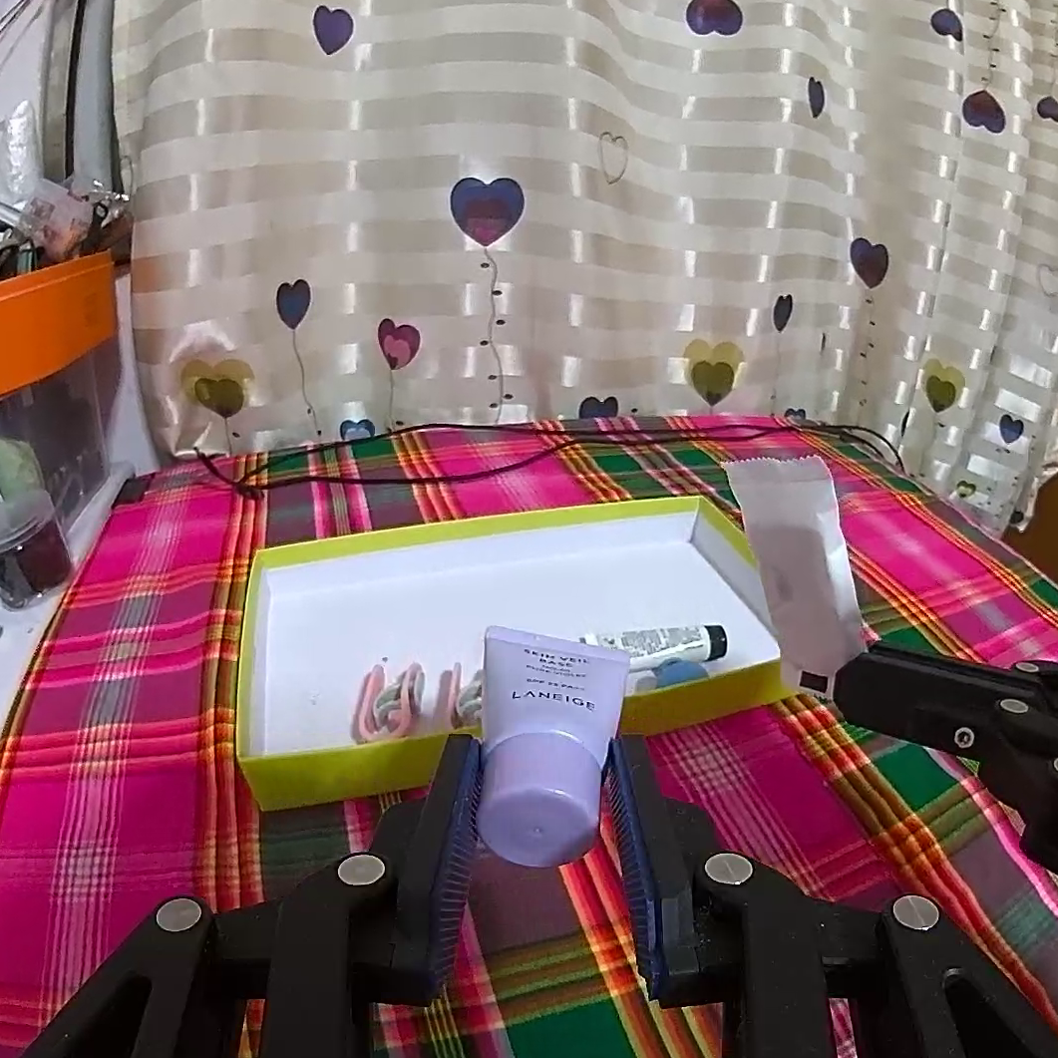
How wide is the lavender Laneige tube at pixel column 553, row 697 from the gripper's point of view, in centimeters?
2.4
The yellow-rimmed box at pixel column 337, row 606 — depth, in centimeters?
33.2
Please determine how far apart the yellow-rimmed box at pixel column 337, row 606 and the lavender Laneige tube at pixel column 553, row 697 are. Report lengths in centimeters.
23.9
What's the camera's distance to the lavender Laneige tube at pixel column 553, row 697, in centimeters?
12.5
